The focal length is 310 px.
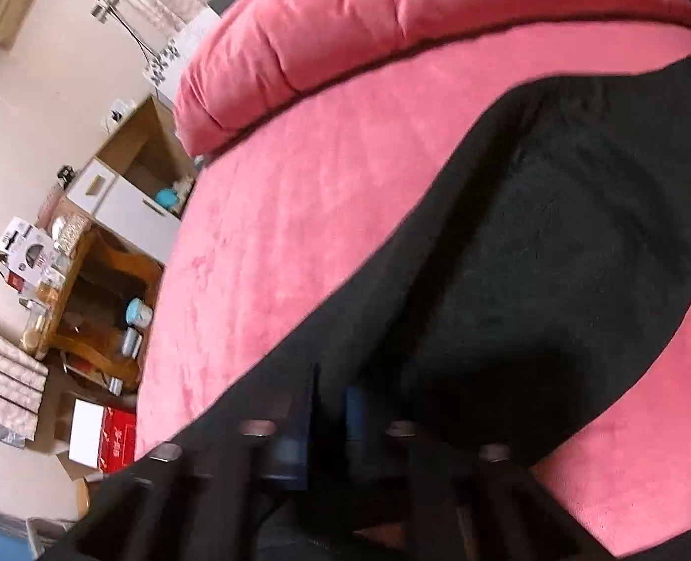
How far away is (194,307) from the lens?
13.04 inches

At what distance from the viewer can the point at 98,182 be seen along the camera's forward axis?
100.9 cm

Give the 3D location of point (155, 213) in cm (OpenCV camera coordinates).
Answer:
(-94.6, -34.1, 129.9)

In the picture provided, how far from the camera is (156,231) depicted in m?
1.286

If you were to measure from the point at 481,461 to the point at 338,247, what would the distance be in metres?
0.200

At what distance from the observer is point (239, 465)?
6.0 cm

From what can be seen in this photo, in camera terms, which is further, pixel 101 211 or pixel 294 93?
pixel 101 211

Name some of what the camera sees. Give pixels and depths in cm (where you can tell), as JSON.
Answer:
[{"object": "wooden shelf", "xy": [100, 299], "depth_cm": 115.9}, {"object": "pink bed", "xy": [280, 220], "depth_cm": 30.5}, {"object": "pants", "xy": [553, 260]}, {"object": "pink pillow", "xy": [329, 31], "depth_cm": 31.6}, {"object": "red box", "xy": [117, 438], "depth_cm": 75.5}]

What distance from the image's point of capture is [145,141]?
1.534 m

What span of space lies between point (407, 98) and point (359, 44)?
5.13 inches

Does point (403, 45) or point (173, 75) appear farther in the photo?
point (173, 75)

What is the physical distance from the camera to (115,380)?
95.1cm

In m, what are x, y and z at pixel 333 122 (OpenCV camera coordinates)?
(-0.012, -0.199, 0.352)

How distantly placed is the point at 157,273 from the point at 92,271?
1.265 ft

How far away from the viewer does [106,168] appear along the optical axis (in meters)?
1.055

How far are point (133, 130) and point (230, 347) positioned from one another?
1.893m

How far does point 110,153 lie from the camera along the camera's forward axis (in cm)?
117.7

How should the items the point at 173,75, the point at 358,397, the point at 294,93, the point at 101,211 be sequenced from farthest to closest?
1. the point at 173,75
2. the point at 101,211
3. the point at 294,93
4. the point at 358,397
